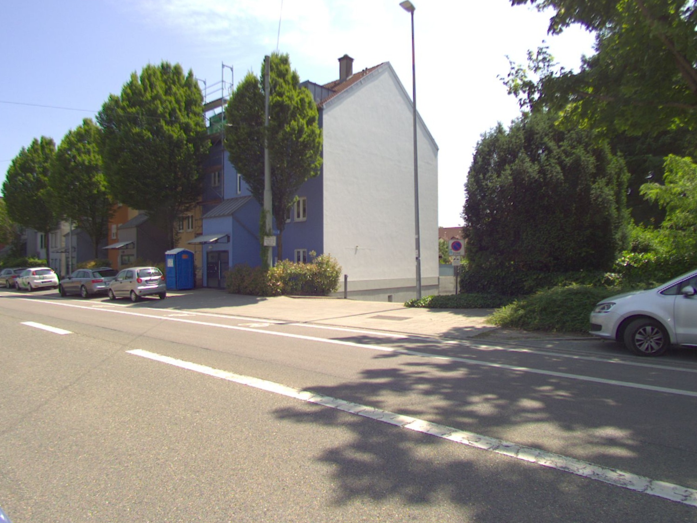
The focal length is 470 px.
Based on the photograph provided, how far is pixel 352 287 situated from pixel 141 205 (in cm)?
1318

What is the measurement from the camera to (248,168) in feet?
71.9

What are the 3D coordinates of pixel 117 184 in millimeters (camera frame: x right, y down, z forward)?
(-13079, -4233, 25954)

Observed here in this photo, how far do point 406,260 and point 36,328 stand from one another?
2185cm

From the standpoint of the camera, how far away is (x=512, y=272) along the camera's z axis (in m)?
15.8

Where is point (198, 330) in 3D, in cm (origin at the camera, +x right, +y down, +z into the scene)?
(-348, 155, 1069)

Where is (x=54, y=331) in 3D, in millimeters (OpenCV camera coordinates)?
(-6367, 1479, 9944)

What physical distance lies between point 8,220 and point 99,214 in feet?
68.7

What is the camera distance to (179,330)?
1035 cm

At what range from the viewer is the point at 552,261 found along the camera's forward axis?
596 inches

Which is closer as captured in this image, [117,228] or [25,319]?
[25,319]

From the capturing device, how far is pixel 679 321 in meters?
7.59

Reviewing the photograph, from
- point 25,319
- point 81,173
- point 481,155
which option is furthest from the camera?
point 81,173

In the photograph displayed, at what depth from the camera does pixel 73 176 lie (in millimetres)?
33741

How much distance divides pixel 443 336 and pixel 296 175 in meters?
13.1

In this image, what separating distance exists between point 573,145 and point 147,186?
21.8 m

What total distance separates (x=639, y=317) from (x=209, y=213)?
22.8 metres

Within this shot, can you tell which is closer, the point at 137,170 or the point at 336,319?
the point at 336,319

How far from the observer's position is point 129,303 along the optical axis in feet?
67.4

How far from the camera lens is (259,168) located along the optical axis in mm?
21262

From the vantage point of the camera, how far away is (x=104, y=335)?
943 cm

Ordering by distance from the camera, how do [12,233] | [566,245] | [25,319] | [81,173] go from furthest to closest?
1. [12,233]
2. [81,173]
3. [566,245]
4. [25,319]
